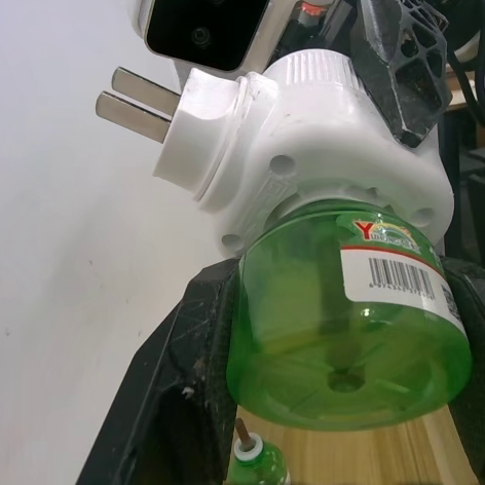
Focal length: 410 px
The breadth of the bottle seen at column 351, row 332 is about 3.9 cm.
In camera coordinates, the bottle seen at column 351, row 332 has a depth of 6.1 cm.
